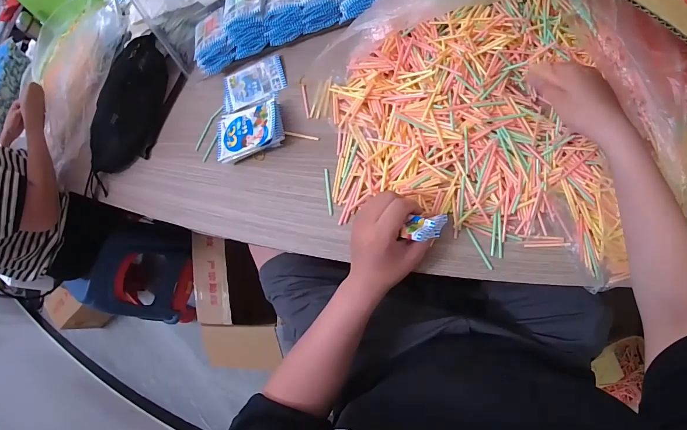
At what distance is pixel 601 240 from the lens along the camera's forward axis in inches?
14.54

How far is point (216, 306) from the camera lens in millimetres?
907

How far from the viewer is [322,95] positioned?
51.2 centimetres

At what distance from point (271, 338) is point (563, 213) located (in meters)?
0.729

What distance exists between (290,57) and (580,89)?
43.5cm

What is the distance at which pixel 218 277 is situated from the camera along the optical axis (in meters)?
0.907

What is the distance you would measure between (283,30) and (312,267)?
1.231 feet

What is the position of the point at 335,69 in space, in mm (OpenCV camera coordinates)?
(-17, -213, 504)

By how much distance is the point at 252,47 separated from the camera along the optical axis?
0.538 meters

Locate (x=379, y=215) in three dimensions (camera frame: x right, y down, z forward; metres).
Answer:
(0.039, 0.001, 0.385)

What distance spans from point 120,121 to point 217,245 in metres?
0.412

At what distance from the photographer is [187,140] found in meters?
0.612

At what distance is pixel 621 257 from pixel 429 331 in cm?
27.5

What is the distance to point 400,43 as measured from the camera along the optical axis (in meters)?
0.472

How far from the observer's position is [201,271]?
0.942m

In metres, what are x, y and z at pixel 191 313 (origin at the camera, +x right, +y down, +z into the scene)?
(-0.560, 0.364, 1.194)

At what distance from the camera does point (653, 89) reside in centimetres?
28.1
